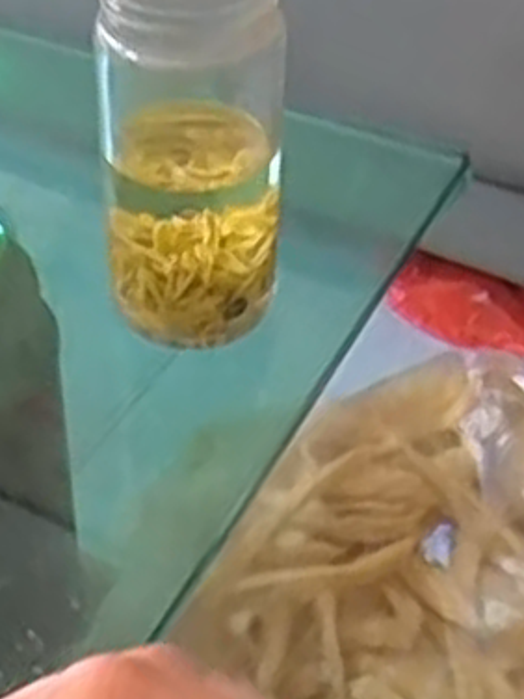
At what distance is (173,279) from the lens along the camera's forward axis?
19.11 inches

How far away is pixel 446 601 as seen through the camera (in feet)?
2.833

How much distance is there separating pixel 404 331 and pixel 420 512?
269 millimetres

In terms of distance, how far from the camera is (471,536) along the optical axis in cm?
89.5

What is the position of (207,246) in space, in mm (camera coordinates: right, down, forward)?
(-21, -40, 485)

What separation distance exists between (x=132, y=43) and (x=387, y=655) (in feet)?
1.733

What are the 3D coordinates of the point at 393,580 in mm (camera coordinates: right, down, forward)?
(88, 154, 881)

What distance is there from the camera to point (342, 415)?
0.919 meters

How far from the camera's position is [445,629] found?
0.858m

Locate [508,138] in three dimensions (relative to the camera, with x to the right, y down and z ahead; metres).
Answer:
(0.183, -0.157, 0.932)

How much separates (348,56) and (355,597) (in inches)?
15.48

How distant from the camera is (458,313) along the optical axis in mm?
1133

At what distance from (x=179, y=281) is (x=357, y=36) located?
500 mm

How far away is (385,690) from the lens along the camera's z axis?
80.9 cm

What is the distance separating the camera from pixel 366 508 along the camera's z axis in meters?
0.885

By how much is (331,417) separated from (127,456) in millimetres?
259

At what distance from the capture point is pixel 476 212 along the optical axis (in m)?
1.018

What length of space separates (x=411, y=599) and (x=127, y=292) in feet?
1.445
